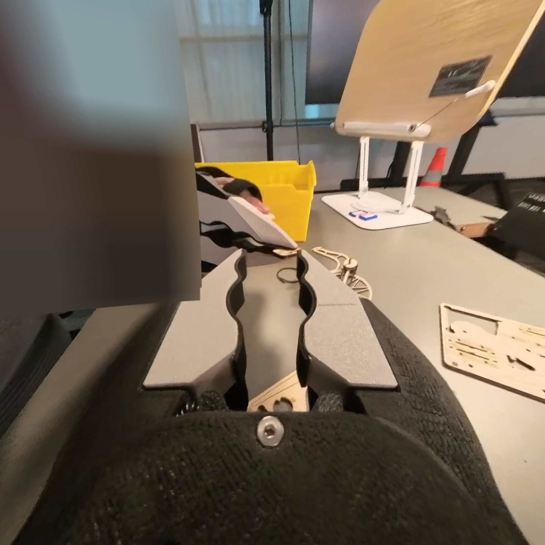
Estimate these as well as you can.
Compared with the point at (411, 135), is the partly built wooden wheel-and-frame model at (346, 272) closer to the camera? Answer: Yes
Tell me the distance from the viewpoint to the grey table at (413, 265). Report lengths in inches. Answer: 13.3
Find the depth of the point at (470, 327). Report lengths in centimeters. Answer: 23.4
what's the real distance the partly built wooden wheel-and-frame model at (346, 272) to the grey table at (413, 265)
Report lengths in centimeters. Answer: 12.9
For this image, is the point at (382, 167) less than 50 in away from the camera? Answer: No
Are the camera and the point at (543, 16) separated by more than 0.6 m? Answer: Yes
